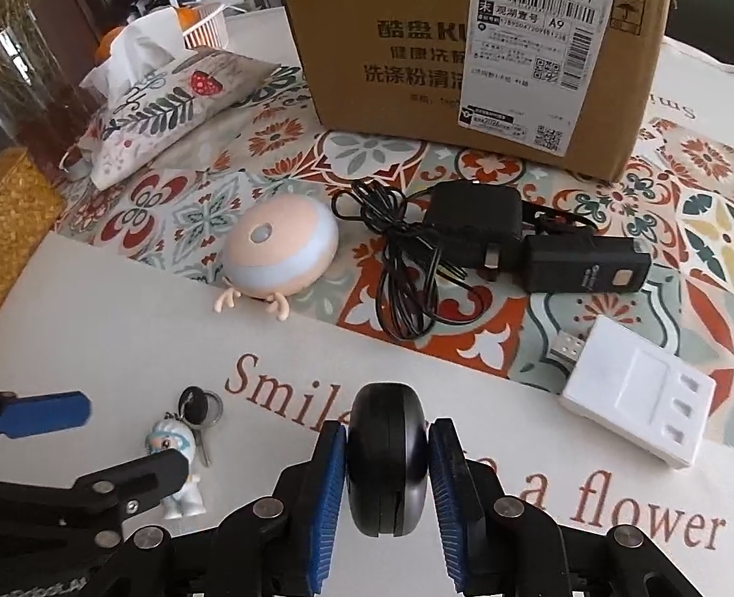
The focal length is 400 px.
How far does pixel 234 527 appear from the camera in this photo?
0.217 ft

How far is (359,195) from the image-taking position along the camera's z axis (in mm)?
235

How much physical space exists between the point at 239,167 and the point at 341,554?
293 millimetres

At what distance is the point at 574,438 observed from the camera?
0.160 metres

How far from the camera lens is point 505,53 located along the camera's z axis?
19.3cm

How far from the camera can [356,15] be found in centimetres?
20.9

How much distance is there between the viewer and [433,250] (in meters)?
0.204

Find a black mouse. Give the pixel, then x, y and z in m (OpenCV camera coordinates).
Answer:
(389, 461), at (0.006, 0.042, 0.099)

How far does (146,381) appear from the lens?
0.222 m

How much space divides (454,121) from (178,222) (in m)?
0.224

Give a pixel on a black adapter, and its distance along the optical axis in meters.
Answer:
(583, 272), 0.184 meters

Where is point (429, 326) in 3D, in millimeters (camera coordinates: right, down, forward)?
(32, 14, 201)

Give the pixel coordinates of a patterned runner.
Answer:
(726,252)

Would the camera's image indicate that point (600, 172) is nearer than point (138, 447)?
No

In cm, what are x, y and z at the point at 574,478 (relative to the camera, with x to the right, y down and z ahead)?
(9.3, 8.0, 15.0)

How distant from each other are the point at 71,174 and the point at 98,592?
53.1 cm

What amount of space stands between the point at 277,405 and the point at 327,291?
0.233ft

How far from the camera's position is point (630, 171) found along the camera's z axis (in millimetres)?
242

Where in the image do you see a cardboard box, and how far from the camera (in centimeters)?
(472, 50), 20.0 centimeters

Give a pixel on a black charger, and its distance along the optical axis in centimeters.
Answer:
(475, 223), 19.8 centimeters

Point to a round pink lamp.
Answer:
[280,252]

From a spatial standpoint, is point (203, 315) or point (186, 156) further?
point (186, 156)

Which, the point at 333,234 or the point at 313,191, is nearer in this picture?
the point at 333,234
